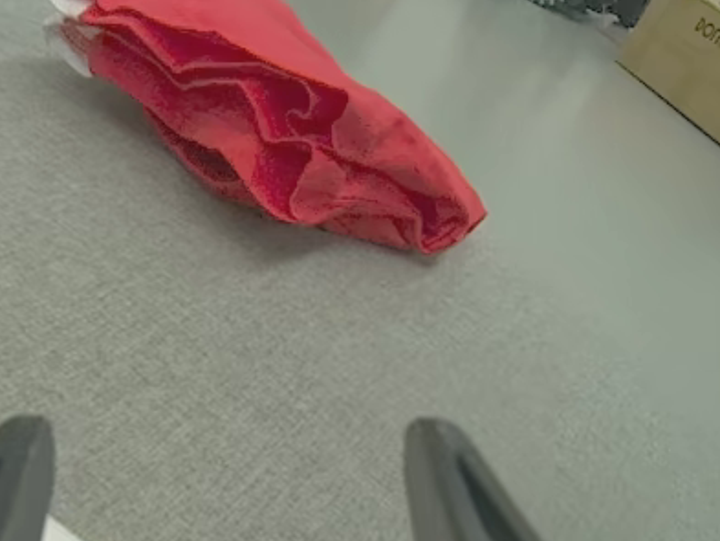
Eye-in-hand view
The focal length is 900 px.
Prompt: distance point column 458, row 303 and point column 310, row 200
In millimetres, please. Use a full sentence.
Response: As the crow flies, point column 458, row 303 to point column 310, row 200 is 85 millimetres.

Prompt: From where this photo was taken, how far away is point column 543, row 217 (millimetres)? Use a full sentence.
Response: From the viewpoint of this photo, point column 543, row 217 is 1574 millimetres away.

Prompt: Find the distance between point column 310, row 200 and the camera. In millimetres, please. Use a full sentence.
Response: The camera is separated from point column 310, row 200 by 298 millimetres.

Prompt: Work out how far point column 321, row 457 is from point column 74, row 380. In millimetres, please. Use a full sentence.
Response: The vector from point column 321, row 457 to point column 74, row 380 has a length of 70 millimetres.

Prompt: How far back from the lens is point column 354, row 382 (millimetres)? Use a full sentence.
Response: The depth of point column 354, row 382 is 276 millimetres.

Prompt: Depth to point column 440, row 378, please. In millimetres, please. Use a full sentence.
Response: The camera sees point column 440, row 378 at a depth of 305 millimetres.

